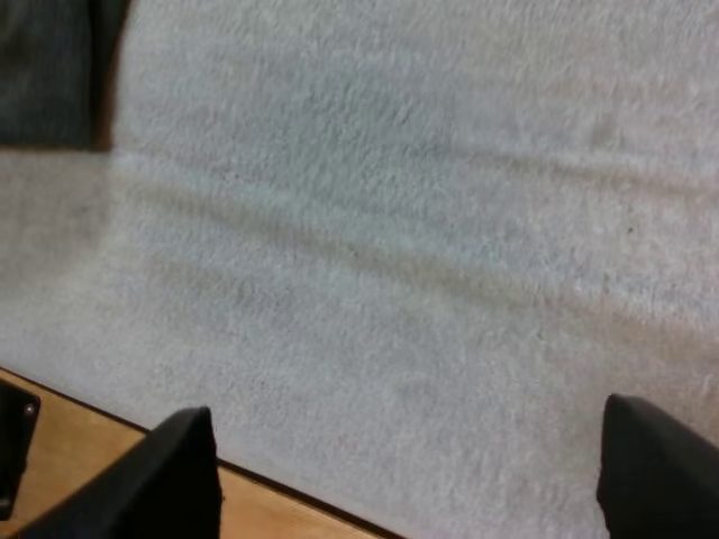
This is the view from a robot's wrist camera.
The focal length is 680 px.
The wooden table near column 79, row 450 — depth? 42.7 centimeters
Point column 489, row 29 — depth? 33.7 centimeters
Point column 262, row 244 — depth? 38.6 centimeters
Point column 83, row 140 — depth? 45.4 centimeters
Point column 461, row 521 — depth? 32.1 centimeters
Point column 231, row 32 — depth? 40.8 centimeters
